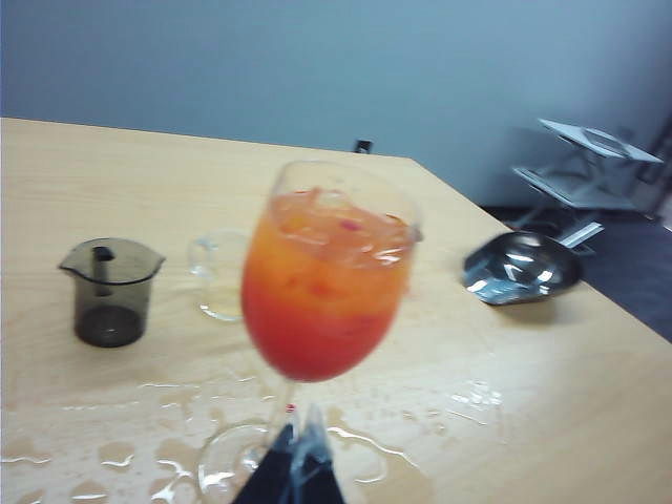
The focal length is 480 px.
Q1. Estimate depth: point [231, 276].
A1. Estimated at 0.47 metres.

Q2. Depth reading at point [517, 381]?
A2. Point [517, 381] sits about 0.47 metres away.

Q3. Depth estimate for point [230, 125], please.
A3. I'd estimate 2.00 metres.

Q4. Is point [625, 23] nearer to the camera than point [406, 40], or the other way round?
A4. Should be point [406, 40].

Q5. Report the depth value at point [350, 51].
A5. 2.09 metres from the camera.

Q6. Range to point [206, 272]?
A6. Close to 0.46 metres.

